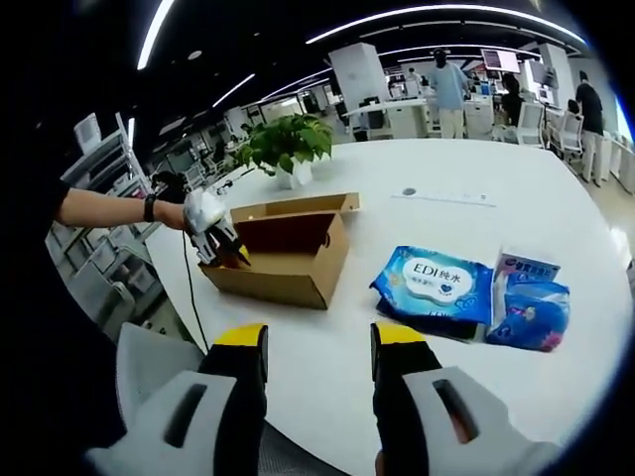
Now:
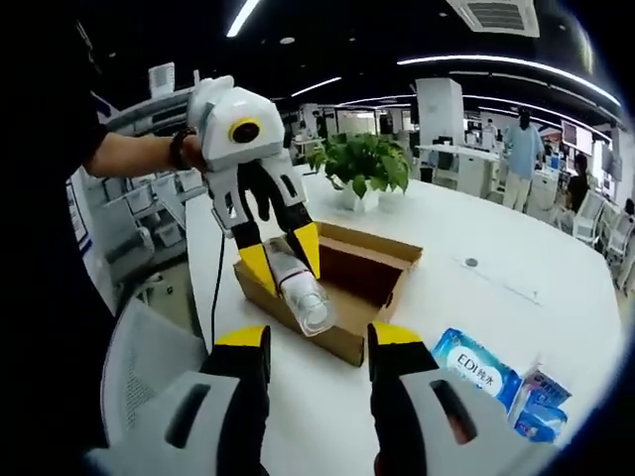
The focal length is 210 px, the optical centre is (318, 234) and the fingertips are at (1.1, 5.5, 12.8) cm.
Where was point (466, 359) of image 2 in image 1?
[423, 267]
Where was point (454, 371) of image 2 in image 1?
[414, 279]
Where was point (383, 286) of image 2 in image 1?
[321, 233]
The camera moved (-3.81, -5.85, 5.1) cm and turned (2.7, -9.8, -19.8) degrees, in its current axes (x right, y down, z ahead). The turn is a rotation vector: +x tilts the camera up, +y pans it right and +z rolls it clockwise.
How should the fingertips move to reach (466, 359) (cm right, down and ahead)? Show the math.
Same point in image 1: (423, 267)
Lens distortion: too large to triangulate
Depth ≈ 20.3 cm
Right of the camera ≈ 21.3 cm
Down from the camera ≈ 17.9 cm
From the fingertips = (right, down, depth) - fingertips = (21.3, 17.9, 20.3) - (1.1, 5.5, 12.8) = (20.2, 12.4, 7.5) cm
Between the fingers? no
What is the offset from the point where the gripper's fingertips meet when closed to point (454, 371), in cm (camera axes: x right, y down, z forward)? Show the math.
Same point in image 1: (414, 279)
Lens distortion: too large to triangulate
Depth ≈ 19.4 cm
Right of the camera ≈ 18.6 cm
Down from the camera ≈ 18.7 cm
From the fingertips = (right, down, depth) - fingertips = (18.6, 18.7, 19.4) - (1.1, 5.5, 12.8) = (17.5, 13.2, 6.6) cm
Between the fingers? no
